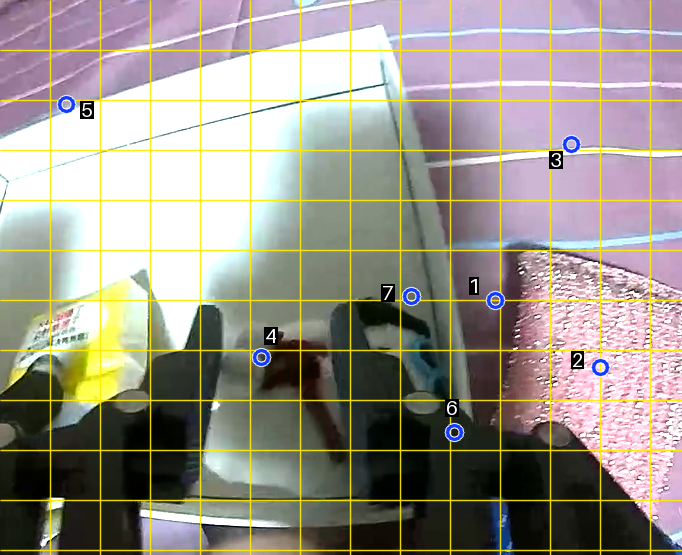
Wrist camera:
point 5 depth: 270 millimetres
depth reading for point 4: 139 millimetres
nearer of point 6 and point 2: point 6
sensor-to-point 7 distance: 176 millimetres
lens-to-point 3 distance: 187 millimetres
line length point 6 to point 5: 333 millimetres
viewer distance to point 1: 172 millimetres
